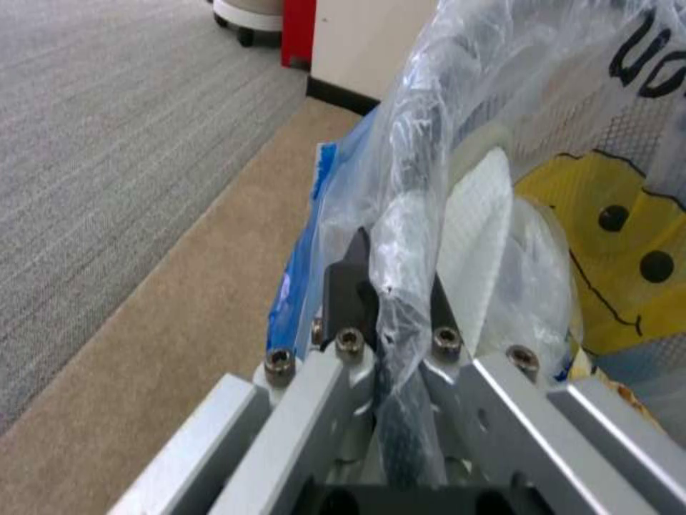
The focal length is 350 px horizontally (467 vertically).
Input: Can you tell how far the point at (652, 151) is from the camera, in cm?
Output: ~16.6 cm
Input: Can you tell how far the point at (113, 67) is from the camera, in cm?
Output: ~98.5 cm
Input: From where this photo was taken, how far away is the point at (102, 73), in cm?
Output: ~95.4 cm
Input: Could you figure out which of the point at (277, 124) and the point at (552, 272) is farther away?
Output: The point at (277, 124)
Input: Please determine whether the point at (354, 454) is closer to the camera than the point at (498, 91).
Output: Yes
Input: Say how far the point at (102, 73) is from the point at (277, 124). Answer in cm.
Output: ~50.9 cm
